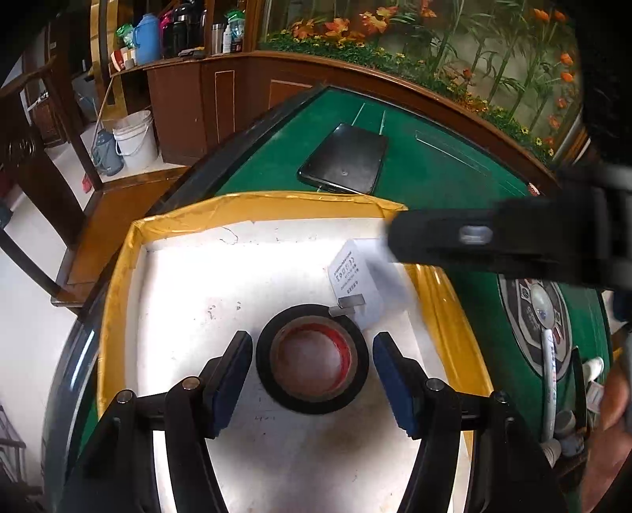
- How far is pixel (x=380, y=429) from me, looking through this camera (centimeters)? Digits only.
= 11.5
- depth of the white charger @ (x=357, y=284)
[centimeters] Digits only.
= 12.9
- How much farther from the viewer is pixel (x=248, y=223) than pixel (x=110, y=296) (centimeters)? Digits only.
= 5.0
